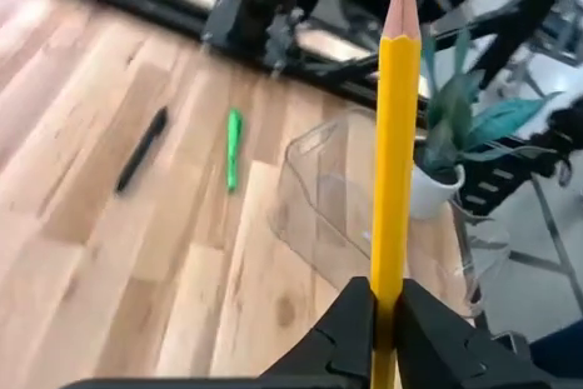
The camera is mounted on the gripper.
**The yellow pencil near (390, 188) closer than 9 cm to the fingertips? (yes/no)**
Yes

